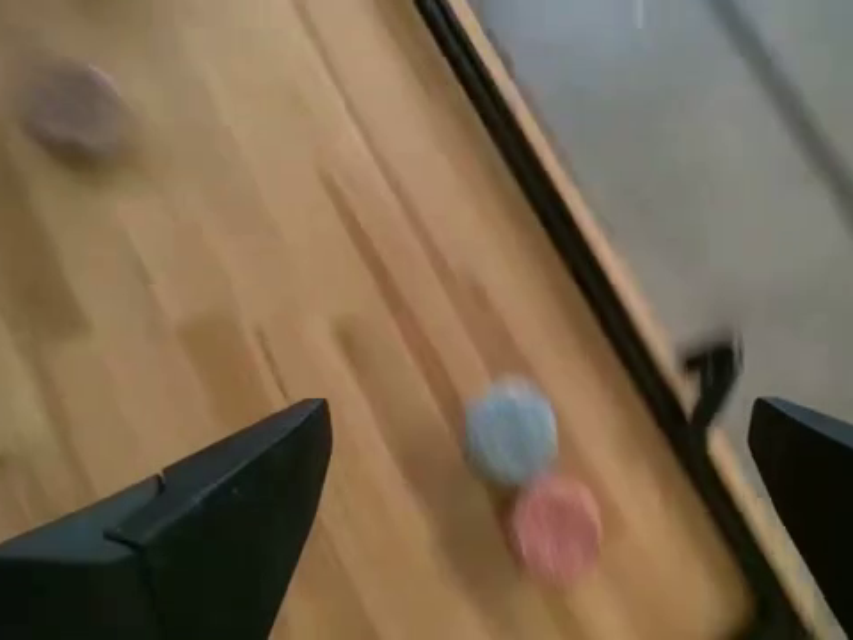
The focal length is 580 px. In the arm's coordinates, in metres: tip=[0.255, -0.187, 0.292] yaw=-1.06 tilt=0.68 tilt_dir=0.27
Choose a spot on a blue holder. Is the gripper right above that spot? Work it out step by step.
Blue holder: pixel (509, 432)
Where the gripper would land: (430, 475)
Error right in the image ≈ 0.047 m
Error up in the image ≈ 0.026 m
Image right, in the arm's axes = (cos(yaw), sin(yaw)) = (cos(-1.06), sin(-1.06)) = (0.489, -0.872)
Image up, in the arm's axes = (-sin(yaw), cos(yaw)) = (0.872, 0.489)
Move = error right × image right + error up × image up = 0.047 × (0.489, -0.872) + 0.026 × (0.872, 0.489) = (0.046, -0.028) m
Goal = tip + move = (0.255, -0.187) + (0.046, -0.028) = (0.301, -0.215) m
Distance to move = √(0.046² + (-0.028)²) = 0.054 m
Lined up (within 0.02 m)? 0.054 ≥ 0.02, so no
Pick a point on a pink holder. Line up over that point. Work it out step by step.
Pink holder: pixel (555, 530)
Where the gripper would land: (430, 475)
Error right in the image ≈ 0.080 m
Error up in the image ≈ -0.035 m
Image right, in the arm's axes = (cos(yaw), sin(yaw)) = (cos(-1.06), sin(-1.06)) = (0.489, -0.872)
Image up, in the arm's axes = (-sin(yaw), cos(yaw)) = (0.872, 0.489)
Move = error right × image right + error up × image up = 0.080 × (0.489, -0.872) + (-0.035) × (0.872, 0.489) = (0.009, -0.087) m
Goal = tip + move = (0.255, -0.187) + (0.009, -0.087) = (0.264, -0.274) m
Distance to move = √(0.009² + (-0.087)²) = 0.087 m
Already lined up (within 0.02 m)? 0.087 ≥ 0.02, so no
